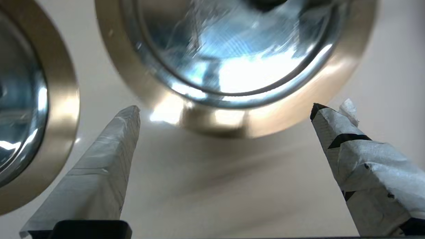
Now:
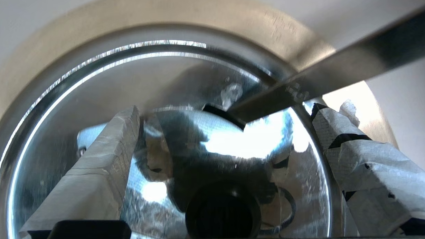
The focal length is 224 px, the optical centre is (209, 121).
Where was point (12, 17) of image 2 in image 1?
out of view
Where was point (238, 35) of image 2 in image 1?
out of view
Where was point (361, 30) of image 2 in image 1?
out of view
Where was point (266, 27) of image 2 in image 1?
out of view
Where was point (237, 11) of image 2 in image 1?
out of view
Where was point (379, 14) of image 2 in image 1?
out of view
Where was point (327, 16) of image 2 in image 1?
out of view
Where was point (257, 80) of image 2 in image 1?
out of view
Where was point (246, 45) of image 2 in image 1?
out of view
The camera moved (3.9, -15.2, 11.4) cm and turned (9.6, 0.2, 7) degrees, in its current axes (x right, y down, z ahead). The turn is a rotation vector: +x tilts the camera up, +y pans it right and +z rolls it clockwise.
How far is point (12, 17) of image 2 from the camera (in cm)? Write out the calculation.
In image 1: out of view, so can't triangulate
Depth ≈ 14.9 cm
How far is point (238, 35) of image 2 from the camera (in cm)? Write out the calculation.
In image 1: out of view, so can't triangulate
Depth ≈ 13.9 cm
